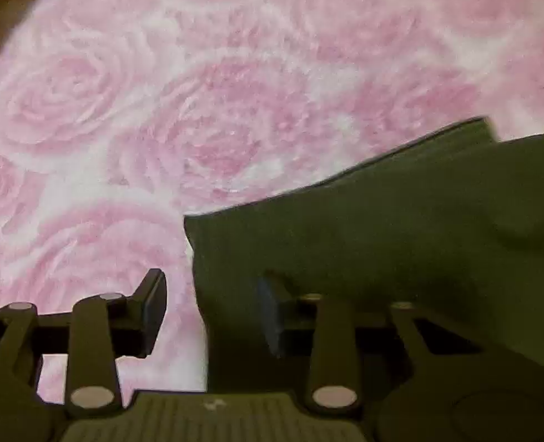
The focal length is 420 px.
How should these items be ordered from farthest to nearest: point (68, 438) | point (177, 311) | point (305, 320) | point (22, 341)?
point (177, 311), point (305, 320), point (22, 341), point (68, 438)

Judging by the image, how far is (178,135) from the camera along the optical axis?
0.256 m

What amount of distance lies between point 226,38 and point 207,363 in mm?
217

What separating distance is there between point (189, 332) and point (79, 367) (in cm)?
15.1

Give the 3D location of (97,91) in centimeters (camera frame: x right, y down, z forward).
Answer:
(-12.4, -9.3, 27.2)

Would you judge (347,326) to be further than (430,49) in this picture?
No

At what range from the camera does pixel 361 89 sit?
259 mm

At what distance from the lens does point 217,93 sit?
0.265 metres

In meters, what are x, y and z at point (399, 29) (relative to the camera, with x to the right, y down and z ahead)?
(0.097, -0.136, 0.273)

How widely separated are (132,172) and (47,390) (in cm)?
14.5

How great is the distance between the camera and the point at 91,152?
25.6 centimetres

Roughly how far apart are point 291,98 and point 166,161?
0.088 metres

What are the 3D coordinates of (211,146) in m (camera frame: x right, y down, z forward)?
(-0.037, -0.046, 0.252)

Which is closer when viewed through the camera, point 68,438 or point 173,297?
point 68,438

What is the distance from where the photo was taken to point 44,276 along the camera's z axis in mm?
231

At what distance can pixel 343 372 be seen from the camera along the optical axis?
7.5 cm

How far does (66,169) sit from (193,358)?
15.0 centimetres

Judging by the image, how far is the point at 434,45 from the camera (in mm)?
267

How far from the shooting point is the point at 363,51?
268 mm

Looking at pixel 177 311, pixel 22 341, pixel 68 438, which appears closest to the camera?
pixel 68 438

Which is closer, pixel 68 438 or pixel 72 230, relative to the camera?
pixel 68 438

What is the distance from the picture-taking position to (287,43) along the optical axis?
0.274m

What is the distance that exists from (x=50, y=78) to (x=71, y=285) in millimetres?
169
